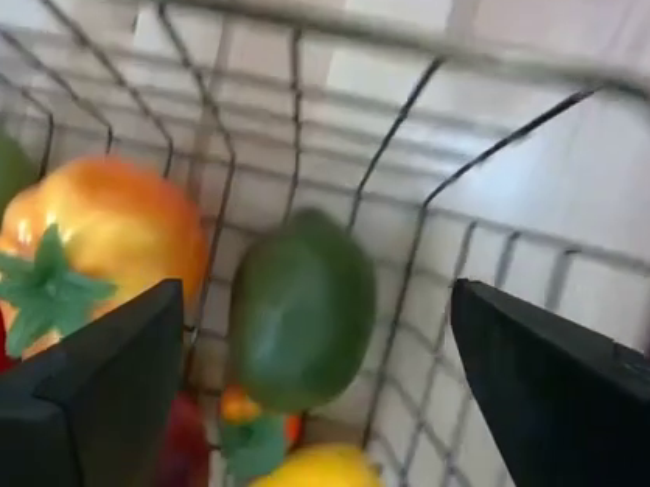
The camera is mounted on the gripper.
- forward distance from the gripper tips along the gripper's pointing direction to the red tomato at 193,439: 0.051 metres.
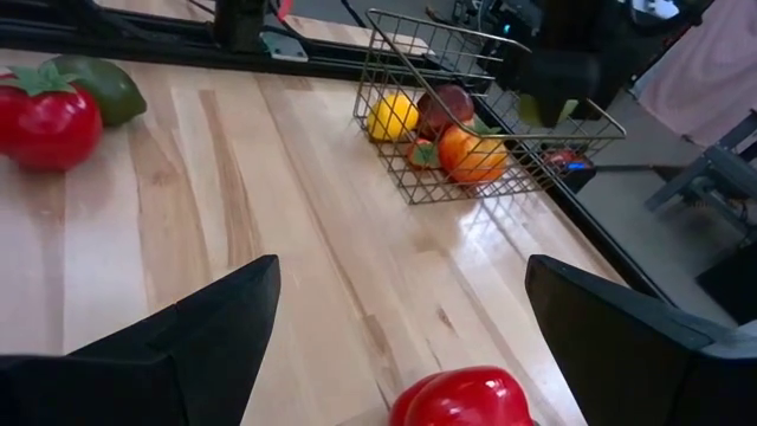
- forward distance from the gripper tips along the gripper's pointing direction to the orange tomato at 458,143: 0.351 metres.
